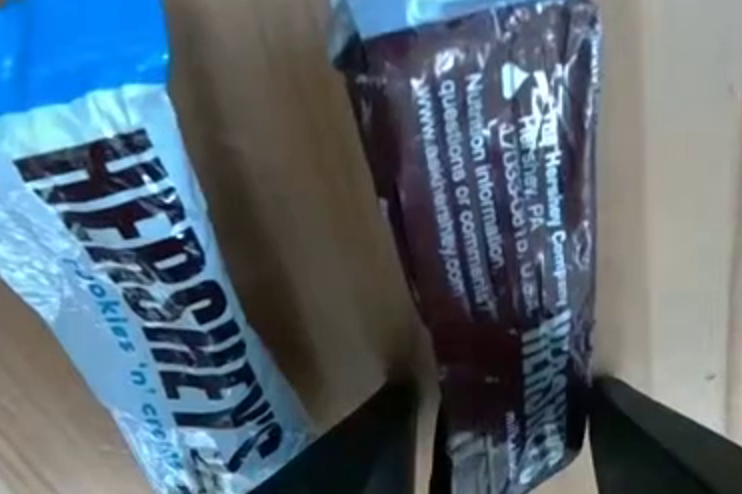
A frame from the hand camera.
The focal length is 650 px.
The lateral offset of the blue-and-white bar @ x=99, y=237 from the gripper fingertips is 0.050 m left.
